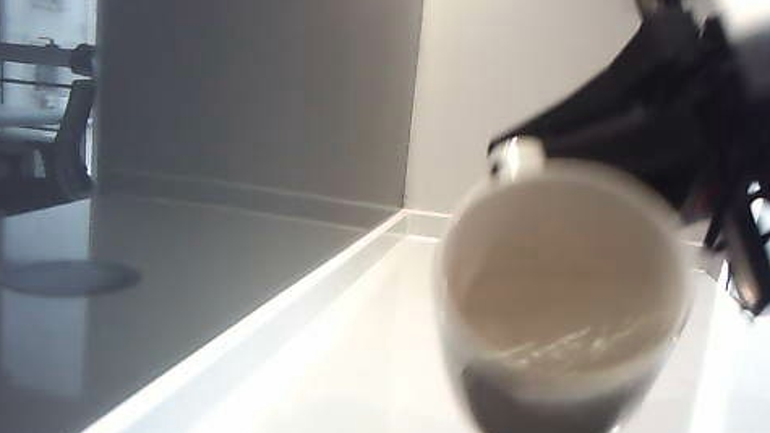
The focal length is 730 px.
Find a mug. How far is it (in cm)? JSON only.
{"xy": [561, 279], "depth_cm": 26.5}
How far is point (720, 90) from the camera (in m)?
0.301
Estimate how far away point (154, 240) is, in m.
0.516
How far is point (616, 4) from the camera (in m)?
1.262
